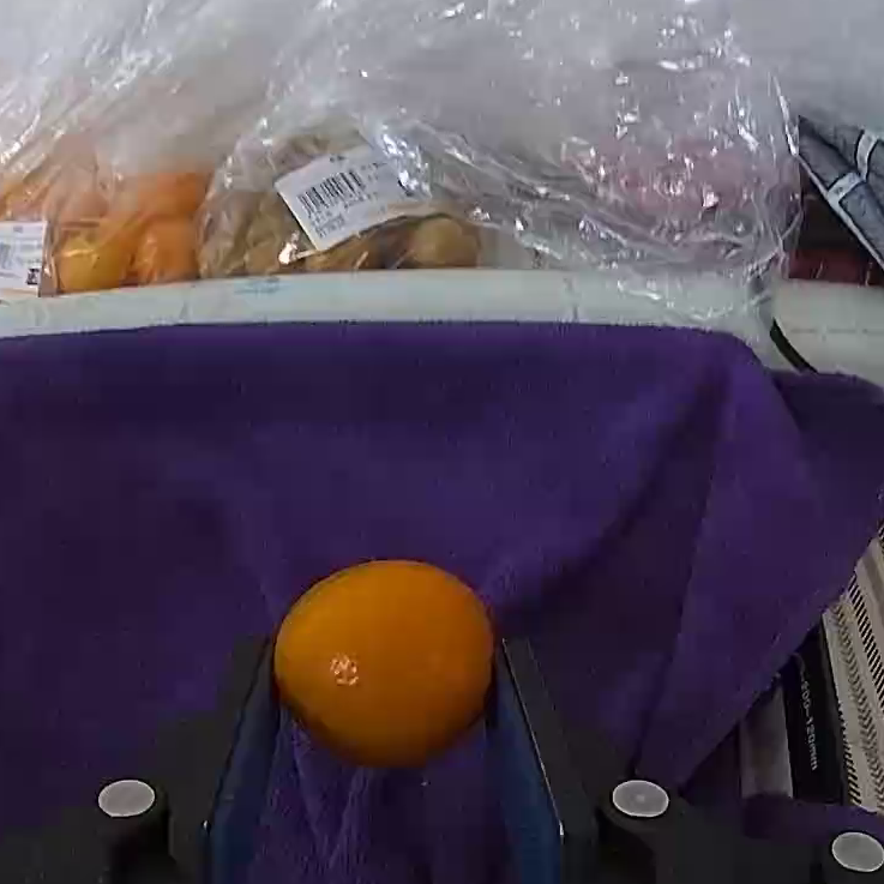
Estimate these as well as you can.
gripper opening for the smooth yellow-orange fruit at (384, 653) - 1.3 in
